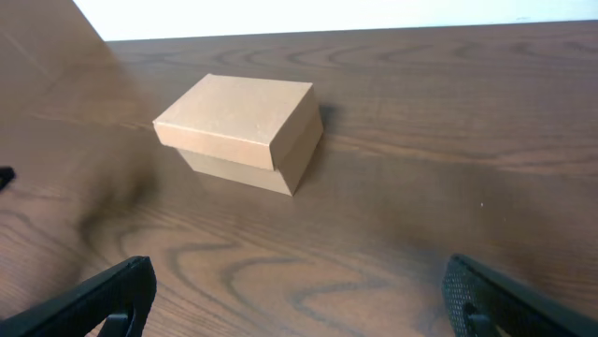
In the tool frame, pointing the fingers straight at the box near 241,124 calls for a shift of 72 millimeters to the left and 41 millimeters down.
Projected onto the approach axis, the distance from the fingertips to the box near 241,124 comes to 302 millimeters.
